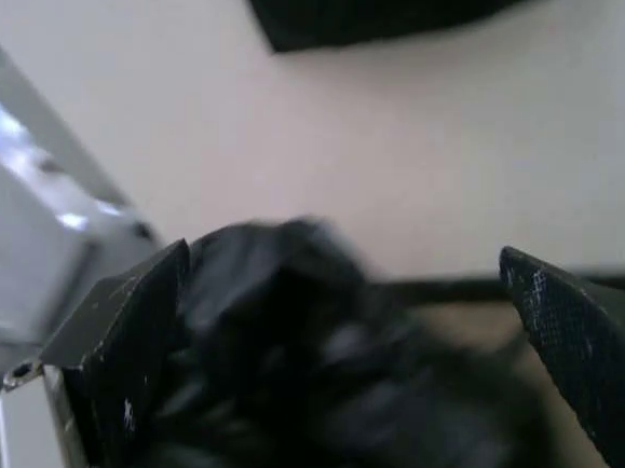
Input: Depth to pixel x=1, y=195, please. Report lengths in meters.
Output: 1.013 m.
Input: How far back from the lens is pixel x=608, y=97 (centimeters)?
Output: 34.5 cm.
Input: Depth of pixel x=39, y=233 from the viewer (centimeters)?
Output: 110.7 cm.
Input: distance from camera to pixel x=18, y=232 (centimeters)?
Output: 104.7 cm.
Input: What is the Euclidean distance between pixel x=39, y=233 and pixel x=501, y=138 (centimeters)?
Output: 131.8 cm.
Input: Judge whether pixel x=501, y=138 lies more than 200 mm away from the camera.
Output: Yes.
